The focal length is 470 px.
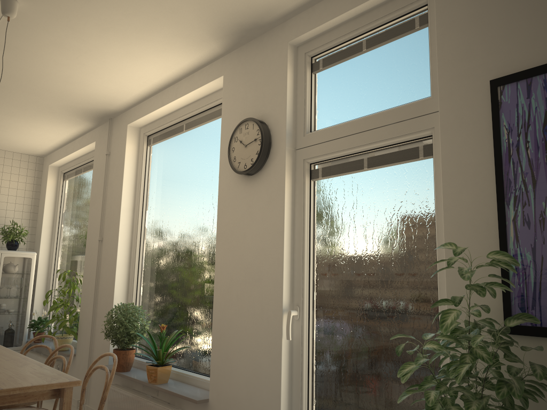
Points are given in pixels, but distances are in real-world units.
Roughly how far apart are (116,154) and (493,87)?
3.68m

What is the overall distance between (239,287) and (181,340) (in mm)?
880

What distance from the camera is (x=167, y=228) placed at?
13.4 ft

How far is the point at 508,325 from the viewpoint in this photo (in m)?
1.44

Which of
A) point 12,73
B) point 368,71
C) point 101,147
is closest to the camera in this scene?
point 368,71

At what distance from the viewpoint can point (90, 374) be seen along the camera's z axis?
2.92 meters

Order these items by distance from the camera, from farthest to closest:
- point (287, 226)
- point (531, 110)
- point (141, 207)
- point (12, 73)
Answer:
point (141, 207) > point (12, 73) > point (287, 226) > point (531, 110)

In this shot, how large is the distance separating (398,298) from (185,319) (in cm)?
198

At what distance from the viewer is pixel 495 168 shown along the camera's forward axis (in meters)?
1.86

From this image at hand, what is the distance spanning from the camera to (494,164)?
1.89m

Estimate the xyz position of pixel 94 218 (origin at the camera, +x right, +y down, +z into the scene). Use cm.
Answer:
(-183, 18, 486)

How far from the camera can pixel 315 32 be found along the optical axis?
282 centimetres

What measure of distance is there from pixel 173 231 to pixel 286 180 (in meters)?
1.57

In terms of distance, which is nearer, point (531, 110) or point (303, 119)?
point (531, 110)

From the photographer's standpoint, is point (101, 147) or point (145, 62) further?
point (101, 147)

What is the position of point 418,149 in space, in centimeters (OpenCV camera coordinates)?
(70, -25, 229)

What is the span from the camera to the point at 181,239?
389cm

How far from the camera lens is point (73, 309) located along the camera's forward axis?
16.1 feet

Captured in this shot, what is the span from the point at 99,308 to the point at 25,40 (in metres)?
2.45

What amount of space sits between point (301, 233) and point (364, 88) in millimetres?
883

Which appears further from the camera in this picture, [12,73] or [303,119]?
[12,73]

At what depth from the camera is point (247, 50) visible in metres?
3.25

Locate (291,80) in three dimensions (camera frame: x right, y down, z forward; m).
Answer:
(0.11, -0.75, 2.92)
